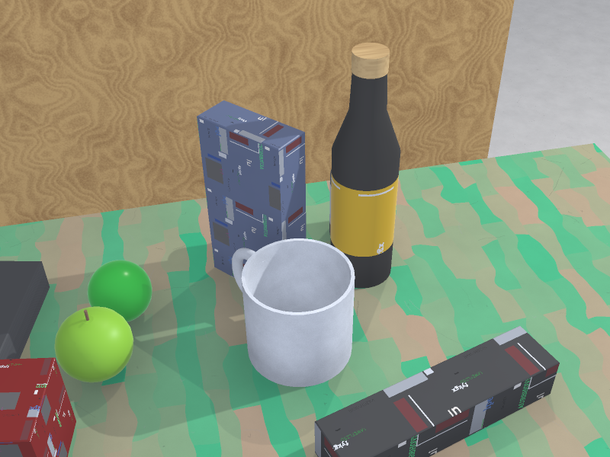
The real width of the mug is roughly 8.9 cm.
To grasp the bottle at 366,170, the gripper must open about 5.8 cm.
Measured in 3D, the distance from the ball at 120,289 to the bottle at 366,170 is 23.5 cm.
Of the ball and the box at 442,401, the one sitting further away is the ball.
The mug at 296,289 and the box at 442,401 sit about 17.5 cm from each other.
